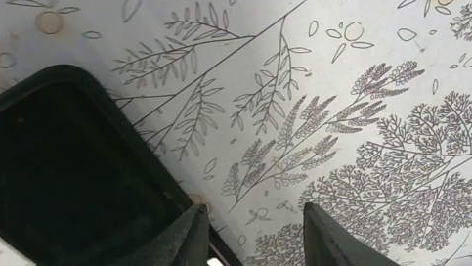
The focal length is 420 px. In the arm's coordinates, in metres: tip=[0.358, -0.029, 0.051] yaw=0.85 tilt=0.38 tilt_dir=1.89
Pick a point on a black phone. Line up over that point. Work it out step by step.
Black phone: pixel (41, 159)
Going straight down, the gripper lands at: (233, 145)
Error right in the picture ≈ -0.079 m
Error up in the picture ≈ 0.008 m (measured parallel to the ground, though from here the point appears below the landing spot)
Picture right, in the arm's axes = (cos(yaw), sin(yaw)) = (cos(0.85), sin(0.85)) = (0.660, 0.751)
Picture up, in the arm's axes = (-sin(yaw), cos(yaw)) = (-0.751, 0.660)
Move = error right × picture right + error up × picture up = -0.079 × (0.660, 0.751) + 0.008 × (-0.751, 0.660) = (-0.058, -0.054) m
Target = tip + move = (0.358, -0.029) + (-0.058, -0.054) = (0.300, -0.083) m
Length of the move = √((-0.058)² + (-0.054)²) = 0.079 m
Lined up already (within 0.02 m)? 0.079 ≥ 0.02, so no
